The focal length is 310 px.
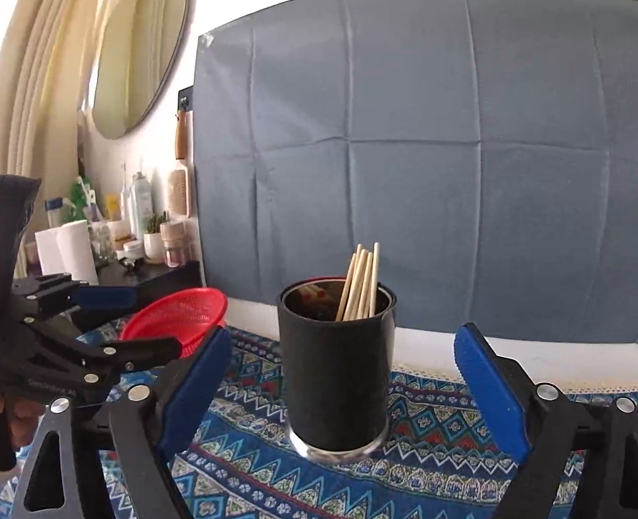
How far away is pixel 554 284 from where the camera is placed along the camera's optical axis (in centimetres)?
37.9

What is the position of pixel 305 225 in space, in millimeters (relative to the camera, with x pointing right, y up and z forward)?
(-25, 60, 555)

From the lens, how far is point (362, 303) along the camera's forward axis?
0.993 feet

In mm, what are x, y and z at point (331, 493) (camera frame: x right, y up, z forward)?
(7, -217, 231)

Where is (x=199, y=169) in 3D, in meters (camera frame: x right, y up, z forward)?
(-0.274, 0.200, 0.652)

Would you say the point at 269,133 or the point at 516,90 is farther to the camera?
the point at 269,133

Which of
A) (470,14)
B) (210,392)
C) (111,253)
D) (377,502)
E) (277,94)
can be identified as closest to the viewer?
(210,392)

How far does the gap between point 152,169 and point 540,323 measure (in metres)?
0.934

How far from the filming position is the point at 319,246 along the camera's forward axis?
55.2 cm

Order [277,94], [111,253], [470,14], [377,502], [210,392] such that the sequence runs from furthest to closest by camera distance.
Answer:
[111,253] > [277,94] > [470,14] > [377,502] > [210,392]

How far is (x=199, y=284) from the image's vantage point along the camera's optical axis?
0.731 meters

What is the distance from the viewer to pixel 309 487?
0.239 metres

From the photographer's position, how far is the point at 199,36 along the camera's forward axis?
568 millimetres

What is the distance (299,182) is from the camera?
53.7 centimetres

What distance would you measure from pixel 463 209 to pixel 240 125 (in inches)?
17.40

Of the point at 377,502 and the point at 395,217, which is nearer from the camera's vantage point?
the point at 377,502

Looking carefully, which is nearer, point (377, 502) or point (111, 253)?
point (377, 502)

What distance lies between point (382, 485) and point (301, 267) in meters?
0.411

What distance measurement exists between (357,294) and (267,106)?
16.21 inches

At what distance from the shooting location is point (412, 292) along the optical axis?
1.623 feet

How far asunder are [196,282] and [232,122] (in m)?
0.383

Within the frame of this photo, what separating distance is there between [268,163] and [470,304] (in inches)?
17.00

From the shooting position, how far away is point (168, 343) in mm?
167
